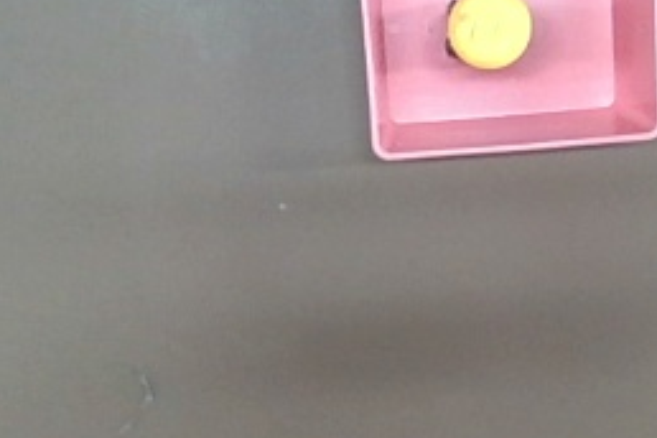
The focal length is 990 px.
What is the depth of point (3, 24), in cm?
54.7
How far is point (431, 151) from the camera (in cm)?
48.9
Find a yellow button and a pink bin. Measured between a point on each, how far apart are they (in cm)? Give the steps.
Yellow button: pixel (492, 24), depth: about 46.0 cm
Pink bin: pixel (586, 82), depth: about 54.8 cm
Difference across the image: about 6.5 cm
Depth difference = 54.8 - 46.0 = 8.8 cm
Straight-line distance = sqrt(difference across the image^2 + depth difference^2) = sqrt(6.5^2 + 8.8^2) = 10.9 cm
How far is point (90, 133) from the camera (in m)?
0.56
